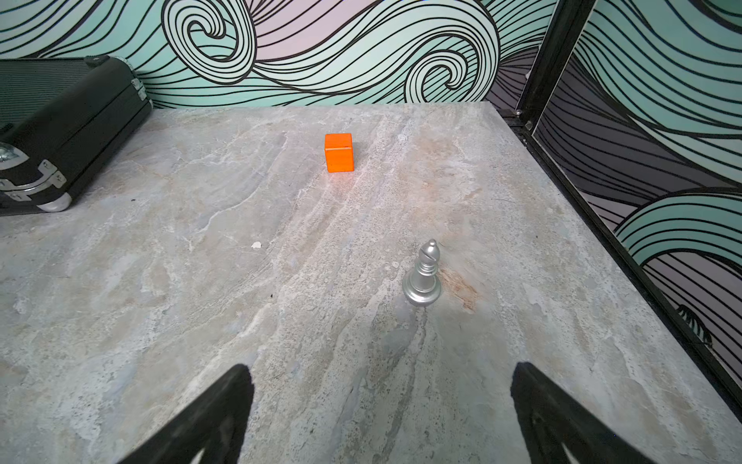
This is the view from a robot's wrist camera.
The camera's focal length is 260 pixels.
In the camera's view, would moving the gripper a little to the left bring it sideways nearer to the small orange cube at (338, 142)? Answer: Yes.
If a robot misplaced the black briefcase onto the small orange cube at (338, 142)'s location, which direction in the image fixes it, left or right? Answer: Left.
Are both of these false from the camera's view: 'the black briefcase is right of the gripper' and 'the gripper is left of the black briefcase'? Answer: Yes.
